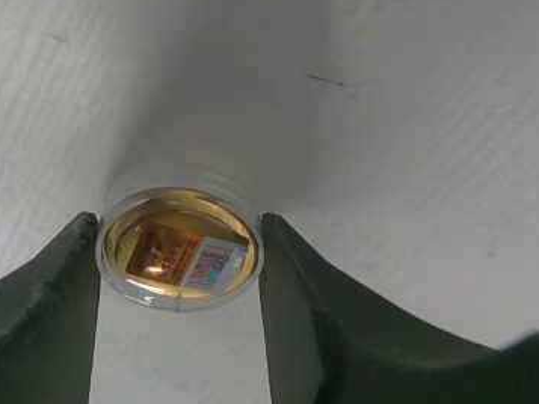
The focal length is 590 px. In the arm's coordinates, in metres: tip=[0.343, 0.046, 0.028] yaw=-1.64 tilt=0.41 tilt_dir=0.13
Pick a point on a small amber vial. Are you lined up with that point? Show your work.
Small amber vial: at (178, 249)
Going straight down, the gripper lands at: (182, 224)
Offset right in the image: about 0.001 m
Offset up in the image: about 0.003 m
Image right, in the arm's axes = (cos(yaw), sin(yaw)) = (cos(-1.64), sin(-1.64)) = (-0.069, -0.998)
Image up, in the arm's axes = (-sin(yaw), cos(yaw)) = (0.998, -0.069)
Move = offset right * image right + offset up * image up = 0.001 * (-0.069, -0.998) + 0.003 * (0.998, -0.069) = (0.003, -0.001) m
Target = tip + move = (0.343, 0.046) + (0.003, -0.001) = (0.346, 0.045) m
Distance to move = sqrt(0.003^2 + (-0.001)^2) = 0.003 m
Lined up (within 0.02 m)? 0.003 < 0.02, so yes
